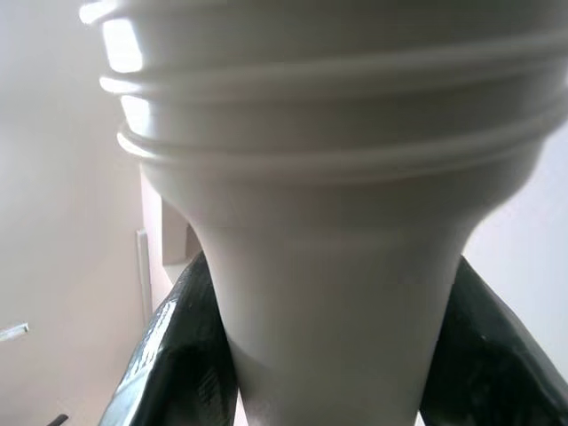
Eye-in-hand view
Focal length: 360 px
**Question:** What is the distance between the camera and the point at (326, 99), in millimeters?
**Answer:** 52

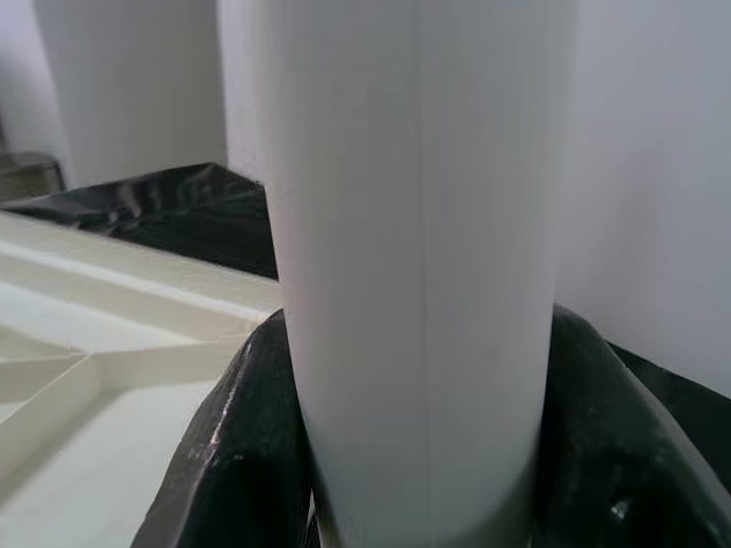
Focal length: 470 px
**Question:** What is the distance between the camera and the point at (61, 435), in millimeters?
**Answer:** 261

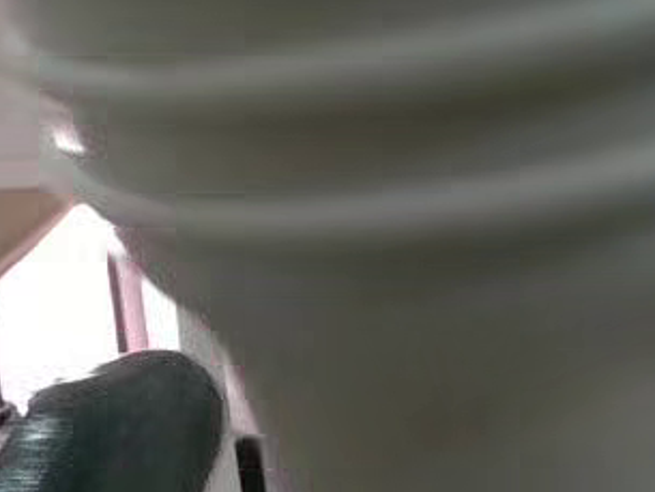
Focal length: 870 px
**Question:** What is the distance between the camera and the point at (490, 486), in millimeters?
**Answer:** 63

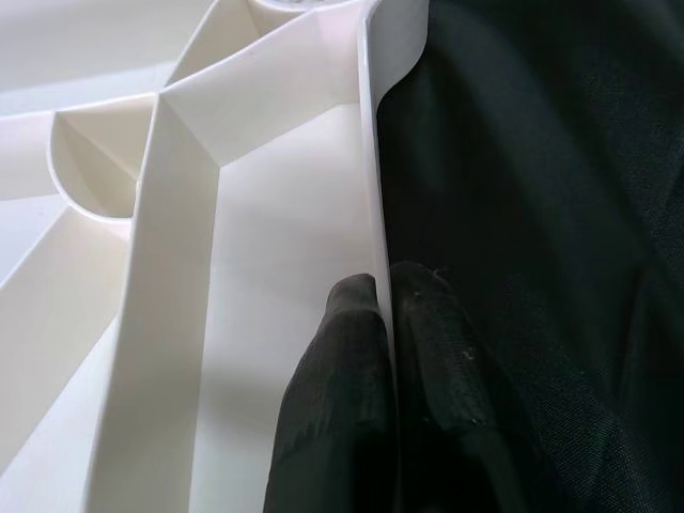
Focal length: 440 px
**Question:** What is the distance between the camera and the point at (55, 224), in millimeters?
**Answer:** 132

